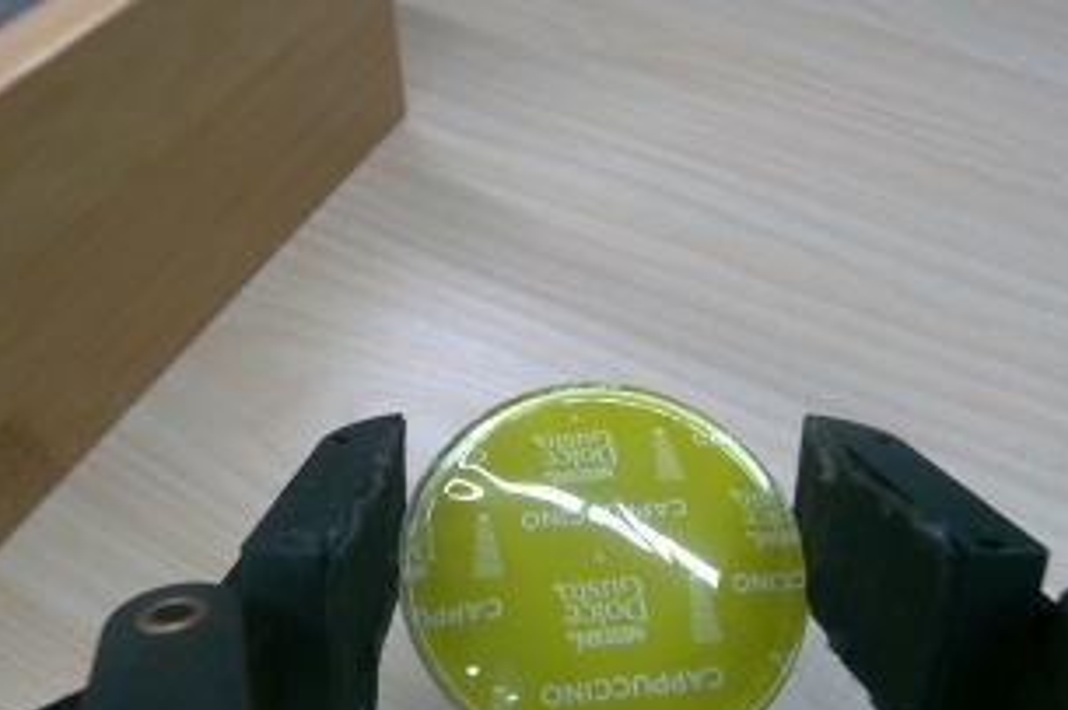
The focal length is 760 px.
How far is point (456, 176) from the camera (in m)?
0.221
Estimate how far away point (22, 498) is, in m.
0.156
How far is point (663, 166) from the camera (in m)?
0.227
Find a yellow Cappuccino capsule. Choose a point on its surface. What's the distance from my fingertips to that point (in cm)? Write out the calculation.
Where the fingertips would meet: at (594, 463), depth ≈ 11.2 cm
Yellow Cappuccino capsule: at (604, 606), depth ≈ 8.4 cm
Ahead = object depth - fingertip depth = 8.4 - 11.2 = -2.8 cm
Right of the fingertips ≈ -0.1 cm
Down from the fingertips ≈ 1.4 cm
Total distance = √(ahead² + right² + down²) = √((-2.8)² + (-0.1)² + 1.4²) = 3.1 cm
